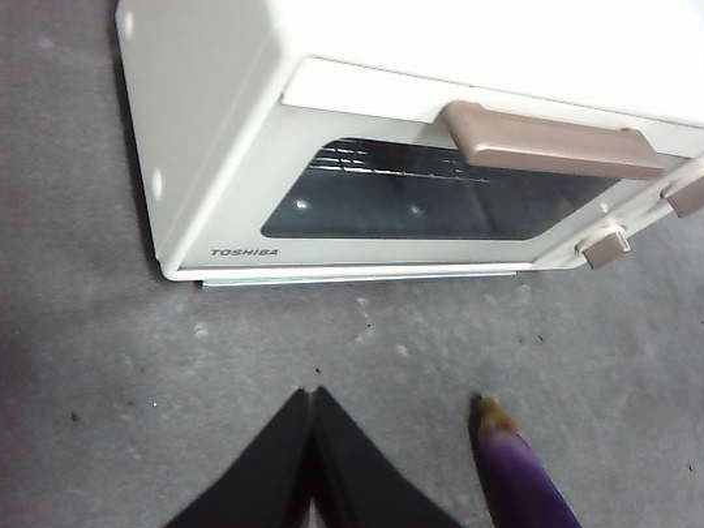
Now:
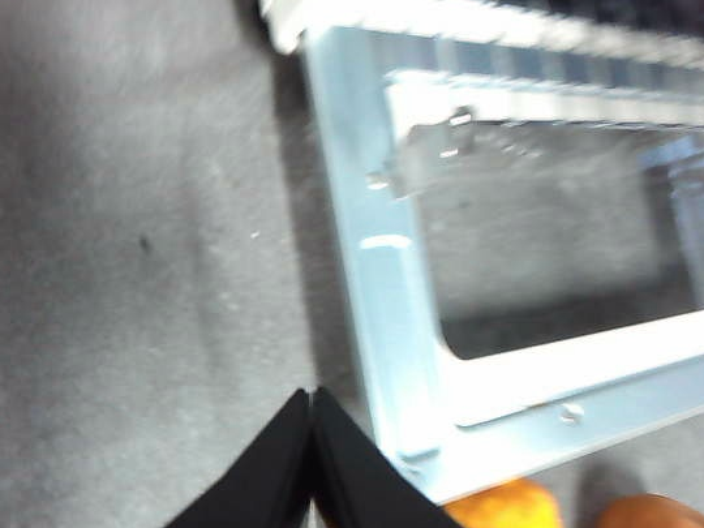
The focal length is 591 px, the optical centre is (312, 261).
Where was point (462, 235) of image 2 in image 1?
hidden
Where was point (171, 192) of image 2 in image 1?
[95, 379]
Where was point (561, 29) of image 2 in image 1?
[371, 246]
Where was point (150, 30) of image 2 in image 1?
[85, 276]
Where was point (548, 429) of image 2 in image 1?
hidden
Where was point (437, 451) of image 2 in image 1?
out of view
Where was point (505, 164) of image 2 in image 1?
[350, 339]
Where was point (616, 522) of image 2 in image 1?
out of view
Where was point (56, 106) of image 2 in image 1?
[19, 330]
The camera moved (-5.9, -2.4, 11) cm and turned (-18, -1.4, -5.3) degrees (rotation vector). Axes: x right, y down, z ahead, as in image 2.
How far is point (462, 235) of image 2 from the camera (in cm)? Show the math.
Match in image 1: hidden, so can't triangulate
Depth by eye ≈ 27.3 cm
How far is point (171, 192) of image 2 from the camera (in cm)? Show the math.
Match in image 1: (95, 379)
Lens distortion: small
Corrected for the turn = (95, 379) rotated by (18, 1.4, 5.3) degrees = (112, 172)
Parallax in x = 112 - 171 = -59 px
Pixels from centre = 112 - 312 = -200 px
Depth = (focal length · move right - pixels from centre · move ahead) / parallax = (591 · (-5.9) - (-200) · 11) / (-59) = (-3486.9 - (-2200)) / (-59) = -1286.9 / (-59) = 21.8 cm
